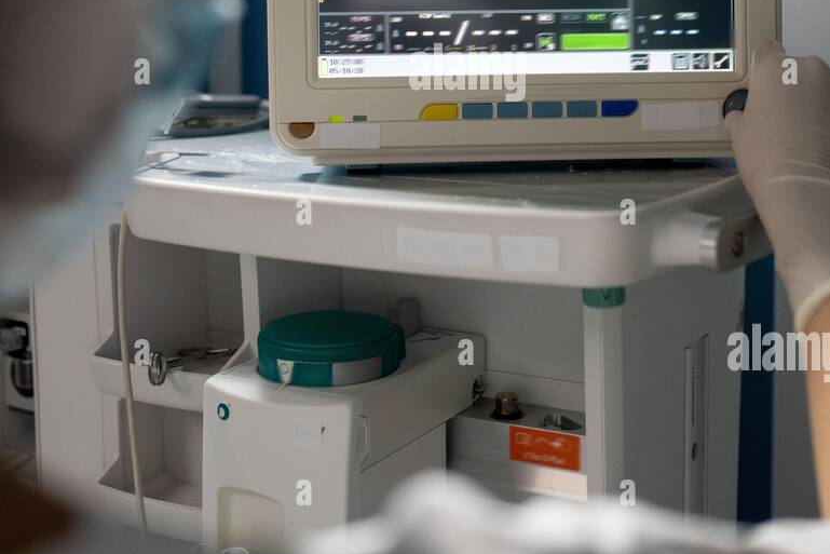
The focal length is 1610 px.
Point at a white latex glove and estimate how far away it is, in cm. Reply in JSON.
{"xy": [811, 179], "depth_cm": 92.5}
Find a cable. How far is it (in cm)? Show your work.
Pixel: (126, 372)
Endpoints: (120, 215), (145, 534)
Span in pixels = √((145 − 120)² + (534 − 215)²) = 320 px
Actual span ≈ 22.7 cm
Distance = focal length × actual span / span in pixels = 1610 × 22.7 / 320 = 114.2 cm
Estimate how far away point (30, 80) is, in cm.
53.8
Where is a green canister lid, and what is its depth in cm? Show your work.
Pixel: (329, 349)
Endpoints: (257, 351), (404, 345)
Span in pixels = √((404 − 257)² + (351 − 345)²) = 147 px
Actual span ≈ 9.2 cm
Distance = focal length × actual span / span in pixels = 1610 × 9.2 / 147 = 100.8 cm
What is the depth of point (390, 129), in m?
1.018
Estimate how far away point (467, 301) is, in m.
1.154
